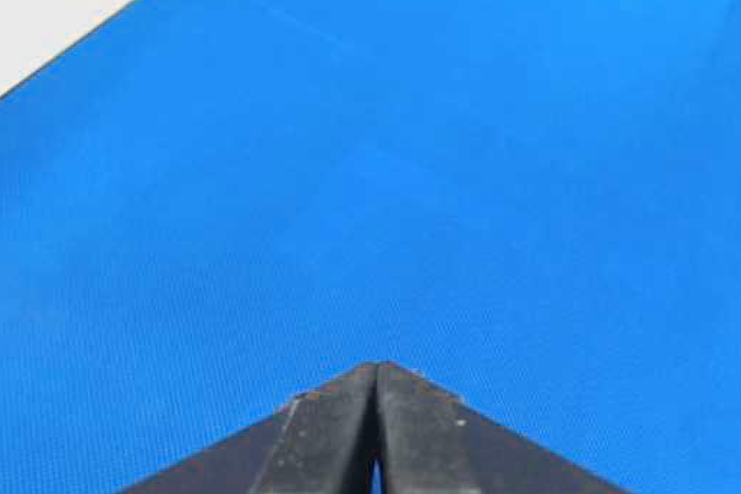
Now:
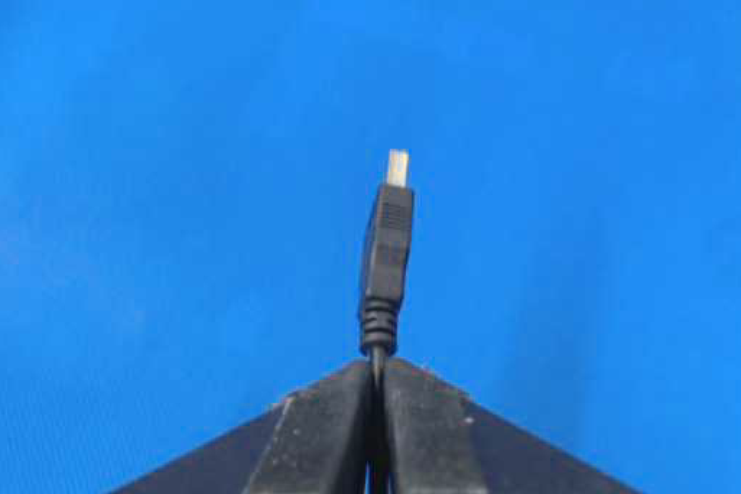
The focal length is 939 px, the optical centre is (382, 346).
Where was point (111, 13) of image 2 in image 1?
[177, 144]
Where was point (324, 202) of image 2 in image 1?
[345, 340]
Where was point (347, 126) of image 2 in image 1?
[374, 277]
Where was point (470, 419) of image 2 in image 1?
on the gripper
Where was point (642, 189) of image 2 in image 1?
[628, 378]
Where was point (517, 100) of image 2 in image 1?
[526, 282]
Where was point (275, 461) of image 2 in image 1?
on the gripper
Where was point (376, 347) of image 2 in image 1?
moved
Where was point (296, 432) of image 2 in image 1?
on the gripper
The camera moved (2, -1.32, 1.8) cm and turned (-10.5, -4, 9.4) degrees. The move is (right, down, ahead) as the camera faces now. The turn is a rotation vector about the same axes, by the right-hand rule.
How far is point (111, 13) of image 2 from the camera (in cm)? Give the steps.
In image 1: (177, 144)
Lens distortion: small
Corrected for the turn = (177, 144) rotated by (10.5, 4, -9.4) degrees = (190, -7)
Parallax in x = 190 - 111 = 79 px
Pixels from centre = 190 - 382 = -192 px
Depth = (focal length × move right - pixels from centre × move ahead) / parallax = (939 × 2 - (-192) × 1.8) / 79 = (1878 - (-345.6)) / 79 = 2223.6 / 79 = 28.1 cm
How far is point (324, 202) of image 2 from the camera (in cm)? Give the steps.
In image 1: (345, 340)
Lens distortion: small
Corrected for the turn = (345, 340) rotated by (10.5, 4, -9.4) degrees = (396, 167)
Parallax in x = 396 - 324 = 72 px
Pixels from centre = 396 - 382 = 14 px
Depth = (focal length × move right - pixels from centre × move ahead) / parallax = (939 × 2 - 14 × 1.8) / 72 = (1878 - 25.2) / 72 = 1852.8 / 72 = 25.7 cm
